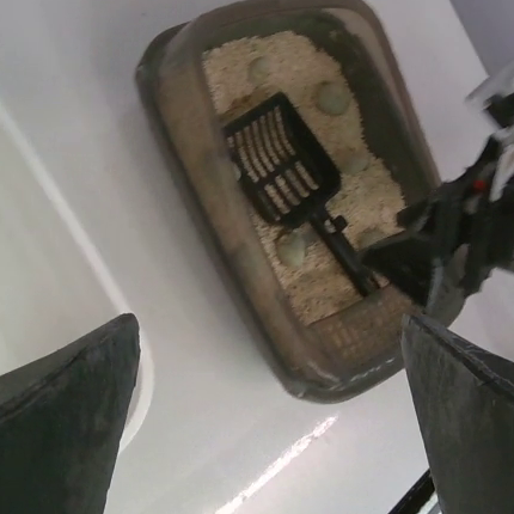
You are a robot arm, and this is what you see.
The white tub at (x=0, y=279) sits 34.7cm from the camera.
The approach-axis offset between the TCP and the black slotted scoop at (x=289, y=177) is 28.5cm.
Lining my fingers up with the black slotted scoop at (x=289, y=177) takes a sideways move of 1.8cm to the right.
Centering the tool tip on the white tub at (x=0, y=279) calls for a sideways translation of 20.4cm to the left.
